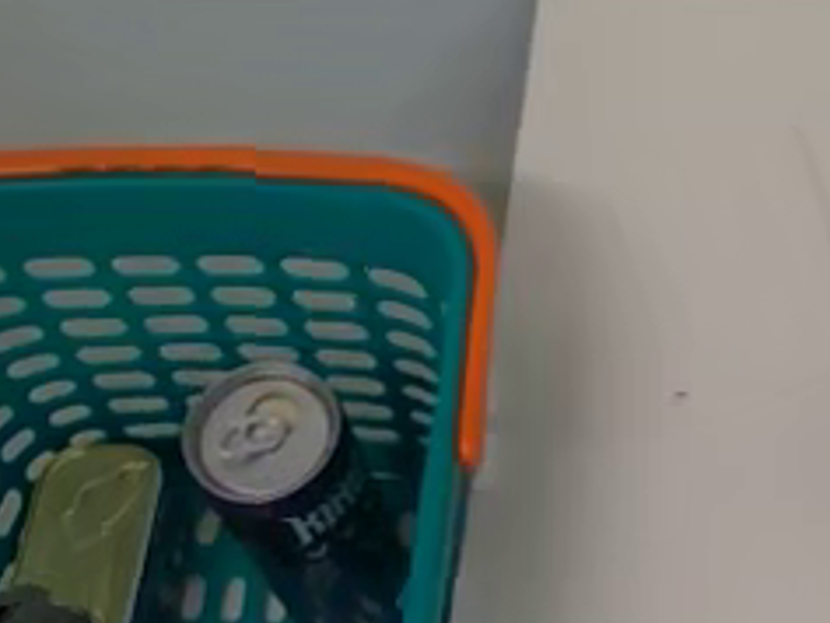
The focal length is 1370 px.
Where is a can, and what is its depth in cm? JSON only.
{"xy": [267, 442], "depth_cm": 47.1}
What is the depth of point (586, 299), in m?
0.50
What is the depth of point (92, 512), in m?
0.58
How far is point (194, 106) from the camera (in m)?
0.69
